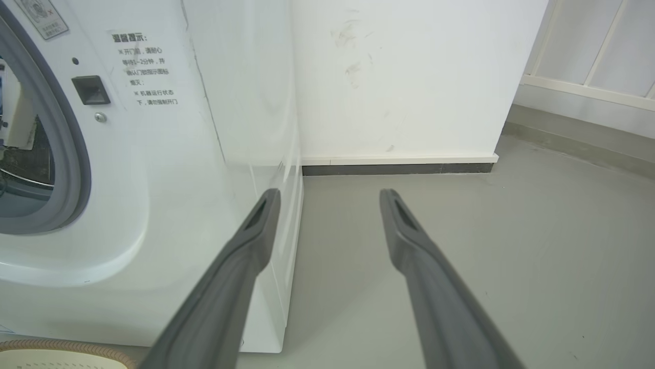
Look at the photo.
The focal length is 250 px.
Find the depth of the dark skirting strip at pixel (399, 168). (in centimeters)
91.5
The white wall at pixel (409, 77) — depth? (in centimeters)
74.9
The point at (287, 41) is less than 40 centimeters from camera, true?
No.
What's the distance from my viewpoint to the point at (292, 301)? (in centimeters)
55.1
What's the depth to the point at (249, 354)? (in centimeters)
46.0
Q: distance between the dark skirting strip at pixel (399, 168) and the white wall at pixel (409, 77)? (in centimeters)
31.0
